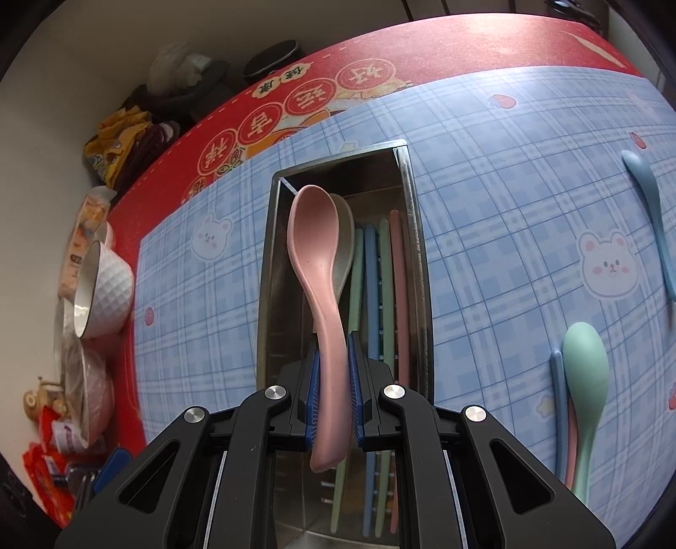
The distance between the camera and the pink spoon located at 319,262 comes out to one hundred thirty-one millimetres.
The camera depth at the spot at pixel 437,380 is one hundred thirty-eight millimetres.
Compared with the spot at pixel 145,417, the spot at pixel 136,183 is farther from the lens by one hundred ninety-four millimetres.
Between the spot at pixel 133,287 and the spot at pixel 526,109, the one that comes first in depth is the spot at pixel 526,109.
Seen from the camera, the spot at pixel 401,262 lies at a depth of one hundred sixty millimetres.
Seen from the camera, the spot at pixel 521,354 lies at a depth of one hundred twenty-one millimetres.
